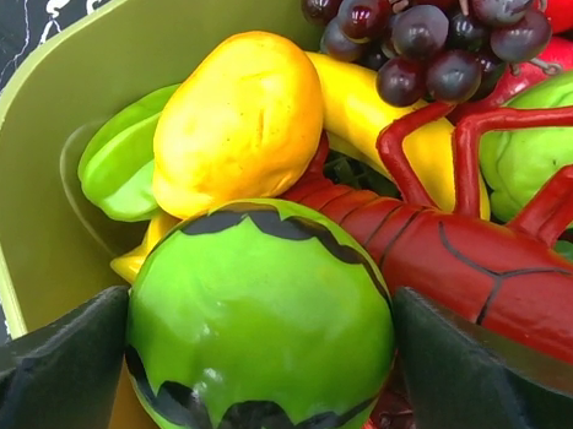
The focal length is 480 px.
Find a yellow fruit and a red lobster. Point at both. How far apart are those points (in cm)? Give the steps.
Yellow fruit: at (238, 131), depth ≈ 18.6 cm
Red lobster: at (497, 273), depth ≈ 14.5 cm
Offset across the image ≈ 9.6 cm
Depth offset = 18.6 − 14.5 = 4.1 cm
Straight-line distance = √(offset across the image² + depth offset²) = √(9.6² + 4.1²) = 10.4 cm
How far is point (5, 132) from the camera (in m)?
0.210
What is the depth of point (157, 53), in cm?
23.6
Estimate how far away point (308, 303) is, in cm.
12.1
